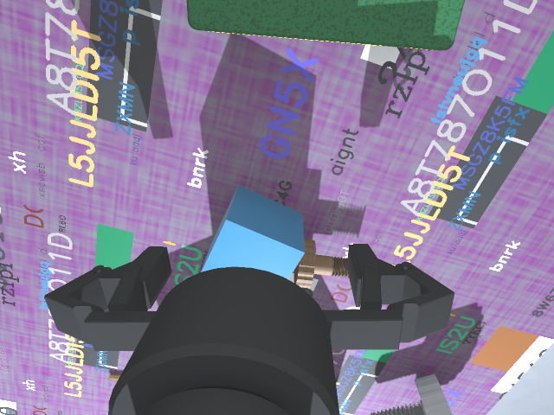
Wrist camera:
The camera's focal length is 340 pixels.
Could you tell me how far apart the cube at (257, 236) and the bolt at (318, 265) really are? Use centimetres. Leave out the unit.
5.2
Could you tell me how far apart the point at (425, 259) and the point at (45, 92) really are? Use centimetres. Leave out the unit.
23.7
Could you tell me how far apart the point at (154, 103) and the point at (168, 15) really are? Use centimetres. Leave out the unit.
4.2
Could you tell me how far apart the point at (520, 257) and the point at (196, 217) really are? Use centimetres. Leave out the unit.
20.8
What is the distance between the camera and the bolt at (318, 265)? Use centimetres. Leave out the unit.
19.6
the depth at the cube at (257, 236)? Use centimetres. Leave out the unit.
16.2
